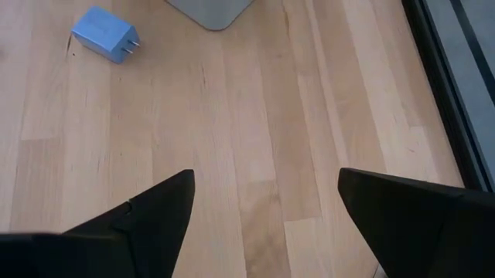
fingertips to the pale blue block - 292 millimeters
